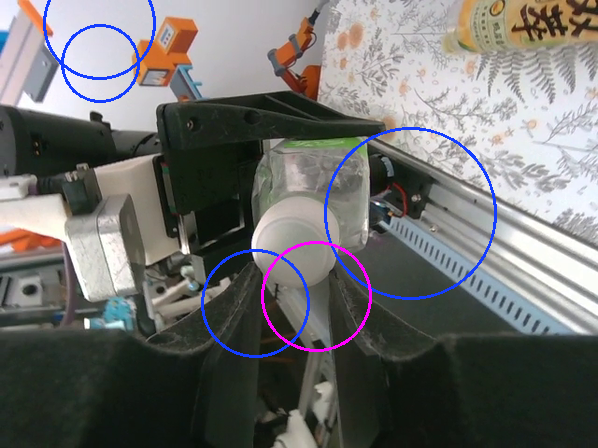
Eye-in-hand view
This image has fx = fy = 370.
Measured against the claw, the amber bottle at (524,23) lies right.
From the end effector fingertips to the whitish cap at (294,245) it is 2.0 cm.
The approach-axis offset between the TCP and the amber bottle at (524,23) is 26.7 cm.
